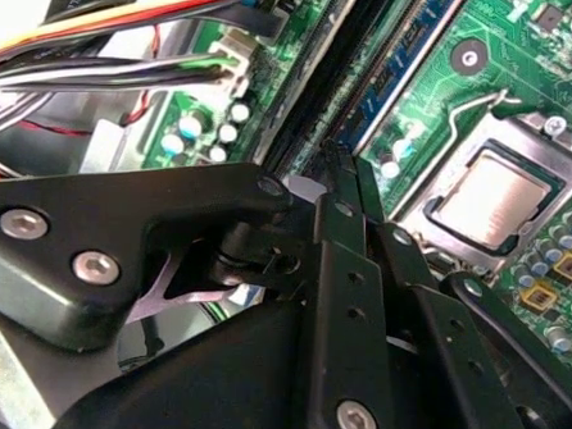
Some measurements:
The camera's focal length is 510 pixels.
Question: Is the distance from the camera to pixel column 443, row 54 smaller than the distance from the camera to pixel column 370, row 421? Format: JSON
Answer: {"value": false}

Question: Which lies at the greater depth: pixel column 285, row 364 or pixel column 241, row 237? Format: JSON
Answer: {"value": "pixel column 241, row 237"}

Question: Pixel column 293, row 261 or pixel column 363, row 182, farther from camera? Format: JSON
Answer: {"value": "pixel column 363, row 182"}

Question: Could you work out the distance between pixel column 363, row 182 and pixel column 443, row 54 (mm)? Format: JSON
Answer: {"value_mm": 52}

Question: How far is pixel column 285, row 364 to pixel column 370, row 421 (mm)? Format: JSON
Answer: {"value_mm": 17}

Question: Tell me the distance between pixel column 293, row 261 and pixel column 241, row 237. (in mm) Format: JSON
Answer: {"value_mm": 13}

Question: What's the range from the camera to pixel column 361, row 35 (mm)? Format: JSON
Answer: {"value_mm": 162}

